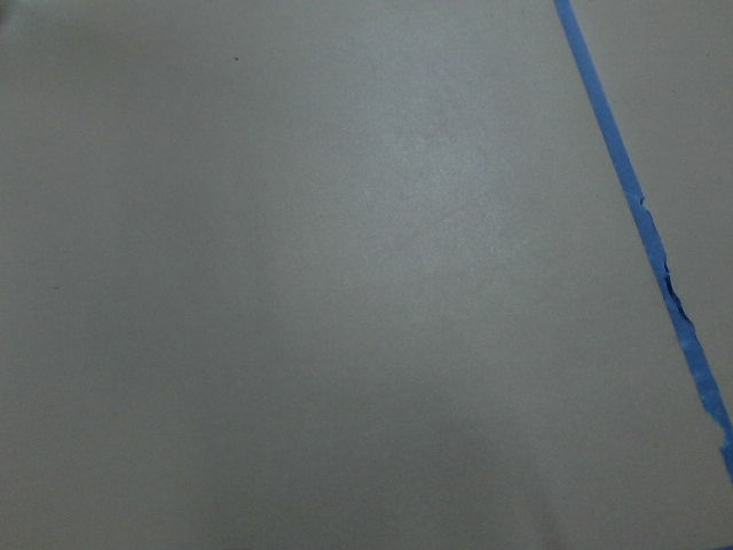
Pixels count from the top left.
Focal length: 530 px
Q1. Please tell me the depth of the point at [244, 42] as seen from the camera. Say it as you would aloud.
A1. Thirty-five centimetres

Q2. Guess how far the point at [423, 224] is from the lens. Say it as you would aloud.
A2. Thirty centimetres

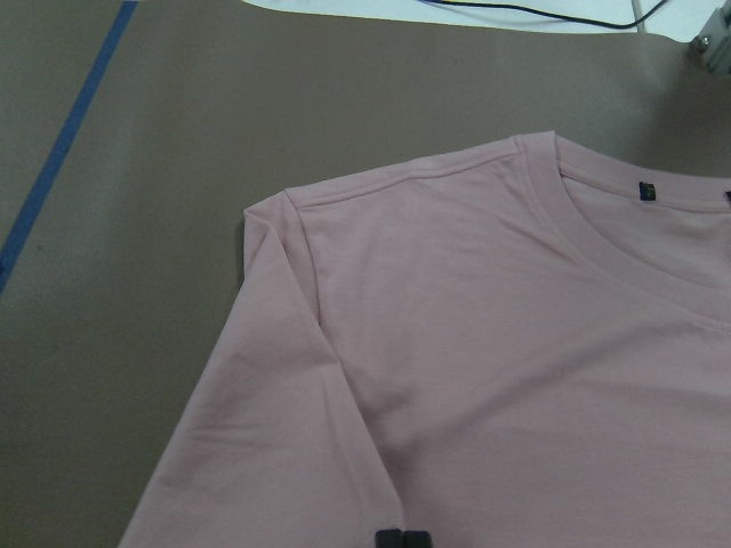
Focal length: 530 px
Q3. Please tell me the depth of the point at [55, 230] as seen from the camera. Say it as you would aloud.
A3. Twenty-seven centimetres

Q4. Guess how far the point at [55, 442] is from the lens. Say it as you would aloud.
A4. Twenty-two centimetres

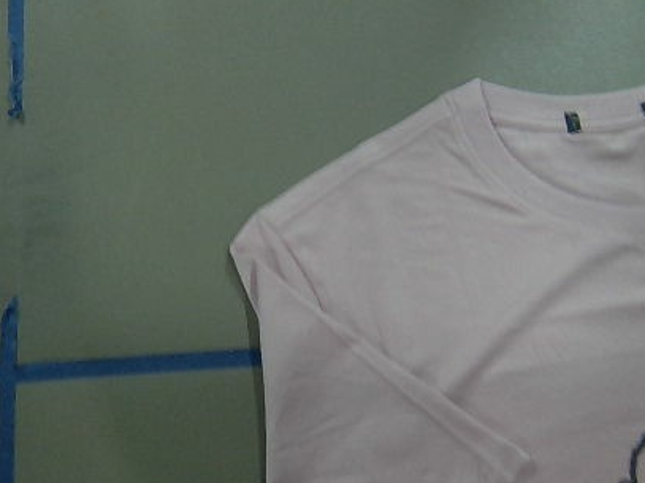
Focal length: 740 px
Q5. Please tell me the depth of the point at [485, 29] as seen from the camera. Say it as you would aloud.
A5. Forty-six centimetres

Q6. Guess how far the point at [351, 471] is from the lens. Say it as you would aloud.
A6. Thirty-eight centimetres

